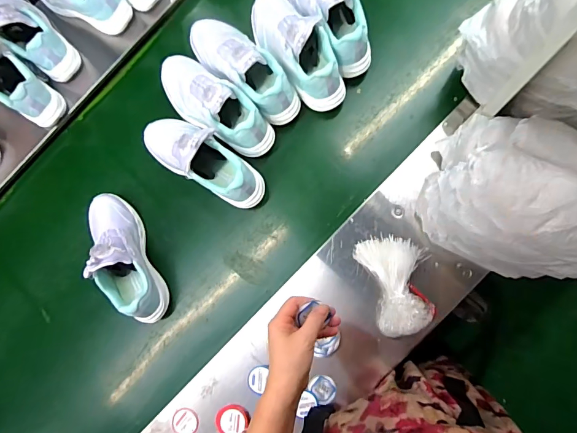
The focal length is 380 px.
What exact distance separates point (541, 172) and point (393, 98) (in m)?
0.327

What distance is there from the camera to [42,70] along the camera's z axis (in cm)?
77.6

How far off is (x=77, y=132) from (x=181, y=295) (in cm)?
41.6

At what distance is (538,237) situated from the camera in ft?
1.651

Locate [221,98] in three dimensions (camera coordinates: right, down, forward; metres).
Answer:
(-0.115, -0.198, 0.661)

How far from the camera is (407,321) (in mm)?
612

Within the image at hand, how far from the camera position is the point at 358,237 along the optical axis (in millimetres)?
691

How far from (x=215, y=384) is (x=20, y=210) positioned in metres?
0.548

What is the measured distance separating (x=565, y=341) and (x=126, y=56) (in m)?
1.514

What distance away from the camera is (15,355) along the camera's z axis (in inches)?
31.41

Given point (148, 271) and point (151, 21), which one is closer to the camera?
point (148, 271)

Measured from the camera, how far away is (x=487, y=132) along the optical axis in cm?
59.6

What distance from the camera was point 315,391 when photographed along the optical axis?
25.75 inches

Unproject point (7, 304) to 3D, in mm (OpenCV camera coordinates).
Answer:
(-599, 188, 789)

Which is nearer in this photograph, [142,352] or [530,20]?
[530,20]

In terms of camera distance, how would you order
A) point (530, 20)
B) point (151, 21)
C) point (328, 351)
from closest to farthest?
1. point (530, 20)
2. point (328, 351)
3. point (151, 21)

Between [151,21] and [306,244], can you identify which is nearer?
[306,244]

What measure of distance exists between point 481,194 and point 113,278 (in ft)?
2.042

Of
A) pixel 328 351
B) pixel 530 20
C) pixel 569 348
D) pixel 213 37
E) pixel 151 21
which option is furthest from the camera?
pixel 569 348

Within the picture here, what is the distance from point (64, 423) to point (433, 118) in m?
0.973

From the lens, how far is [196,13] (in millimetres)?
839

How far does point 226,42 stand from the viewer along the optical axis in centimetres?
72.7

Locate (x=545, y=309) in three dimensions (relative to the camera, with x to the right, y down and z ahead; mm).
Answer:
(869, 317, 1303)
